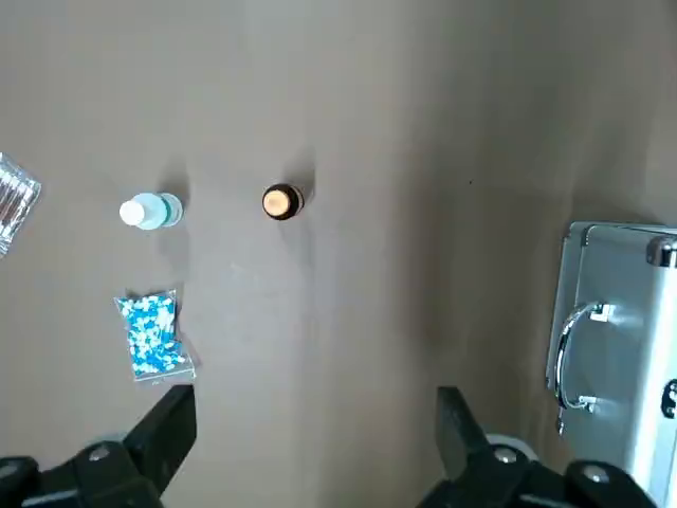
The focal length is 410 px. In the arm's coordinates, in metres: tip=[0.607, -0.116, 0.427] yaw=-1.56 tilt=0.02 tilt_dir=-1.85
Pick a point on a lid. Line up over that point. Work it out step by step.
Lid: pixel (624, 338)
Where the gripper would land: (335, 256)
Error right in the image ≈ 0.260 m
Error up in the image ≈ -0.049 m
Image right, in the arm's axes = (cos(yaw), sin(yaw)) = (cos(-1.56), sin(-1.56)) = (0.011, -1.000)
Image up, in the arm's axes = (-sin(yaw), cos(yaw)) = (1.000, 0.011)
Move = error right * image right + error up * image up = 0.260 * (0.011, -1.000) + (-0.049) * (1.000, 0.011) = (-0.046, -0.261) m
New position = tip + move = (0.607, -0.116) + (-0.046, -0.261) = (0.561, -0.377) m
Distance to move = sqrt((-0.046)^2 + (-0.261)^2) = 0.265 m
Lined up already (within 0.02 m)? 0.265 >= 0.02, so no
